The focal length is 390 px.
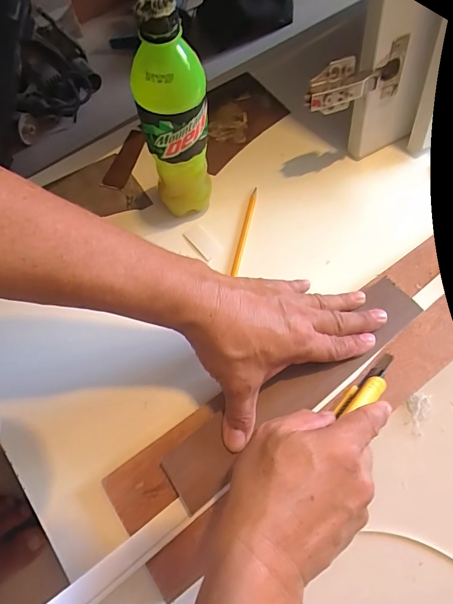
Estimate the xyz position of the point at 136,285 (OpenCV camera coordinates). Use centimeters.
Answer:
(-5.8, -1.1, 25.0)

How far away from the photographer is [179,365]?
0.393m

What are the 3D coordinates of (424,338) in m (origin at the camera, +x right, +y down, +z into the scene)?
(0.197, 0.037, 0.384)

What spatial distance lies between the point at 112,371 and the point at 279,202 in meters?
0.277

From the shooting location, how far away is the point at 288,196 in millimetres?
477

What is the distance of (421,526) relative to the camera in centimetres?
44.1

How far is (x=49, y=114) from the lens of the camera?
0.660m

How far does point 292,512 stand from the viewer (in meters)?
0.226

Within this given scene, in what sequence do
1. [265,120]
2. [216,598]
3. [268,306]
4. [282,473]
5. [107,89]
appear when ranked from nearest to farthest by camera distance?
[216,598] < [282,473] < [268,306] < [265,120] < [107,89]

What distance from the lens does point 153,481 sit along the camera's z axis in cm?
33.9

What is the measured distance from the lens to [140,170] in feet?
1.615

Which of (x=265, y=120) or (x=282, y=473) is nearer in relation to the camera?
(x=282, y=473)

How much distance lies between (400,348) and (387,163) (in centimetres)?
25.1

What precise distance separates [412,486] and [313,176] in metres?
0.396

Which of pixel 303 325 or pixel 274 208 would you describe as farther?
pixel 274 208

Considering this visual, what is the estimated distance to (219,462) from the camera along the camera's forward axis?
12.64 inches

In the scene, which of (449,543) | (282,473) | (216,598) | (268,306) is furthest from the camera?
(449,543)

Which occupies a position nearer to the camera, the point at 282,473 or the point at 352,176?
the point at 282,473

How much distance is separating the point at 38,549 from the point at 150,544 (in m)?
0.200

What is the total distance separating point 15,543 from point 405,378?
0.442 m

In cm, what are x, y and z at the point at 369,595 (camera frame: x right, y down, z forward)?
(15.6, 32.0, 42.0)

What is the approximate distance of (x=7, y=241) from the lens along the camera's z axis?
0.208 meters

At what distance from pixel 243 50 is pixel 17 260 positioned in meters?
0.744
